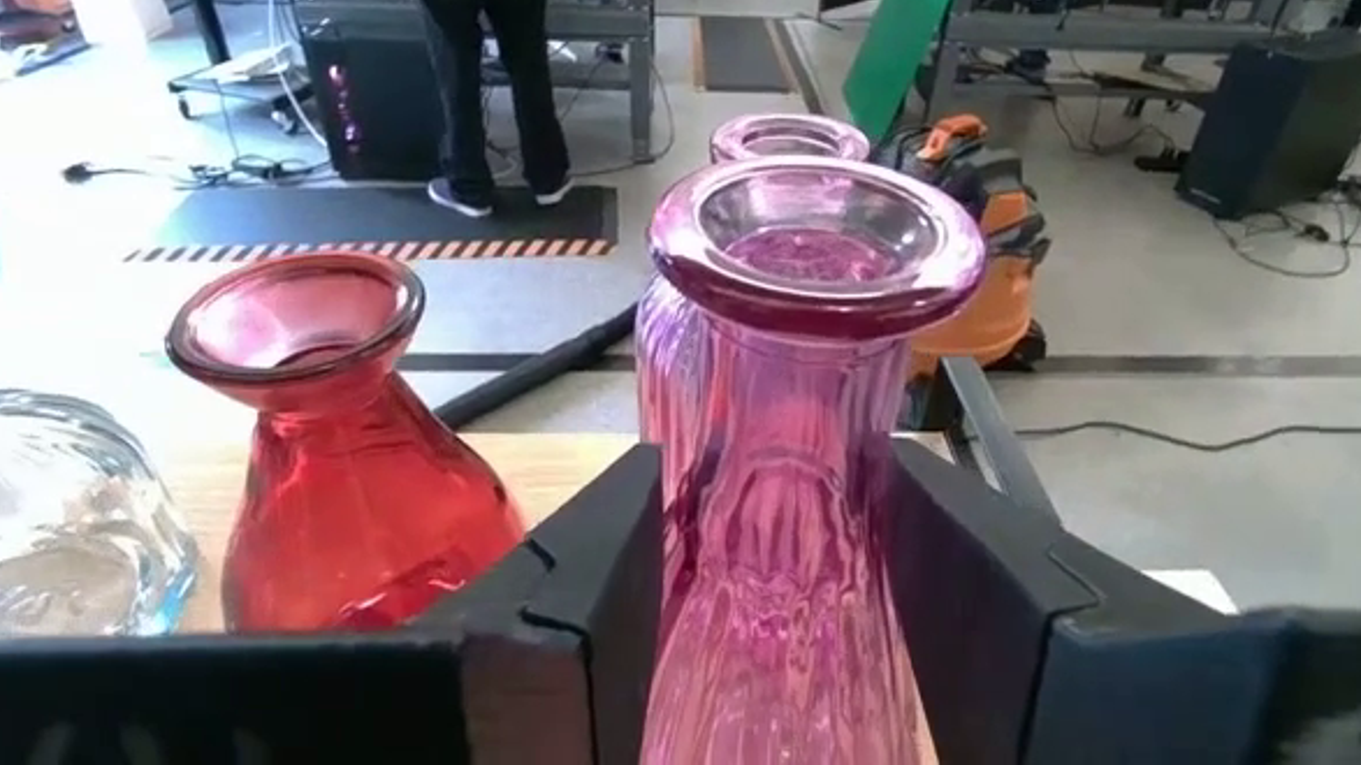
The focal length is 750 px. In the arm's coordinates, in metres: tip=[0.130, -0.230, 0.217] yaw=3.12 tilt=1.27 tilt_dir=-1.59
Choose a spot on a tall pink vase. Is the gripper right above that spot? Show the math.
Tall pink vase: pixel (801, 395)
Spot straight below the gripper: (776, 475)
Gap right in the image ~ 0.001 m
Gap up in the image ~ -0.006 m, after correcting for the viewing angle (in raw pixels, the point is above the landing spot)
Image right, in the arm's axes = (cos(yaw), sin(yaw)) = (cos(3.12), sin(3.12)) = (-1.000, 0.022)
Image up, in the arm's axes = (-sin(yaw), cos(yaw)) = (-0.022, -1.000)
Move = gap right * image right + gap up * image up = 0.001 * (-1.000, 0.022) + (-0.006) * (-0.022, -1.000) = (-0.001, 0.006) m
Goal = tip + move = (0.130, -0.230) + (-0.001, 0.006) = (0.129, -0.224) m
Distance to move = sqrt((-0.001)**2 + 0.006**2) = 0.006 m
Lined up (within 0.02 m)? 0.006 < 0.02, so yes
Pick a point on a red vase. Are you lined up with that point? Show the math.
Red vase: pixel (330, 453)
Spot straight below the gripper: (776, 475)
Gap right in the image ~ -0.081 m
Gap up in the image ~ 0.023 m
Image right, in the arm's axes = (cos(yaw), sin(yaw)) = (cos(3.12), sin(3.12)) = (-1.000, 0.022)
Image up, in the arm's axes = (-sin(yaw), cos(yaw)) = (-0.022, -1.000)
Move = gap right * image right + gap up * image up = -0.081 * (-1.000, 0.022) + 0.023 * (-0.022, -1.000) = (0.080, -0.025) m
Goal = tip + move = (0.130, -0.230) + (0.080, -0.025) = (0.210, -0.255) m
Distance to move = sqrt(0.080**2 + (-0.025)**2) = 0.084 m
Lined up (within 0.02 m)? 0.084 >= 0.02, so no
